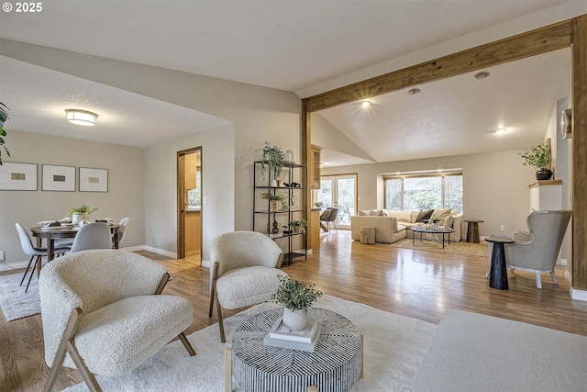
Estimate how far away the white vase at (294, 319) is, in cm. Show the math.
Endpoints: (282, 319), (309, 319)
Real span: about 14.7 cm
Span in the image = 309 - 282 = 27 px
Focal length: about 280 px
Distance = focal length * real span / span in the image = 280 * 14.7 / 27 = 152.4 cm
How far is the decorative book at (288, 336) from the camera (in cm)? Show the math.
Endpoints: (266, 334), (317, 342)
Real span: about 27.8 cm
Span in the image = sqrt((317 - 266)^2 + (342 - 334)^2) = 52 px
Distance = focal length * real span / span in the image = 280 * 27.8 / 52 = 149.7 cm
